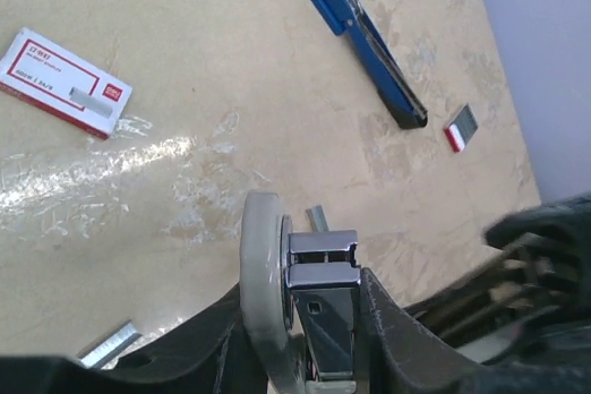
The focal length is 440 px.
How wide does the white box at (39, 71) measure?
=> About 4.0 centimetres.
I'd like the distance from the camera to the white box at (39, 71).
=> About 26.2 centimetres.
